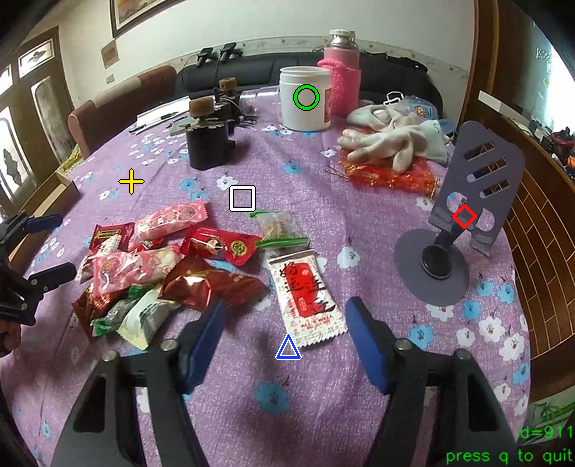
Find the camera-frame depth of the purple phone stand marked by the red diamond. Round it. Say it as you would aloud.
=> twelve centimetres
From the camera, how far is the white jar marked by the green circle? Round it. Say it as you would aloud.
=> twenty-eight centimetres
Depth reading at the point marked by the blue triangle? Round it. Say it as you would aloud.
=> thirteen centimetres
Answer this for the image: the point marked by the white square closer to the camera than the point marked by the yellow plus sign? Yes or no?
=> yes
